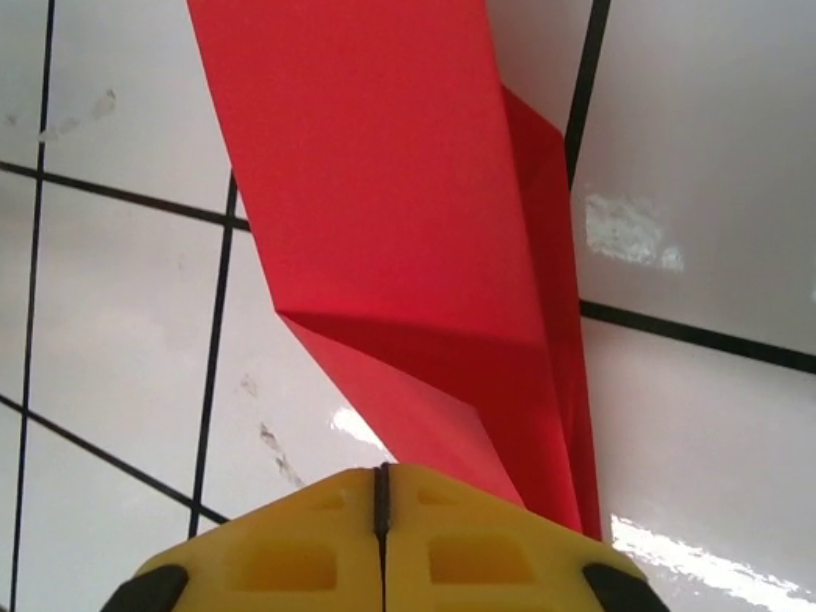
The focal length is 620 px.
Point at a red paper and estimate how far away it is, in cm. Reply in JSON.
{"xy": [403, 185], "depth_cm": 13.5}
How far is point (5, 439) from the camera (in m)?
0.268
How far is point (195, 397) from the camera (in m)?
0.209
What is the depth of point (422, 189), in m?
0.132
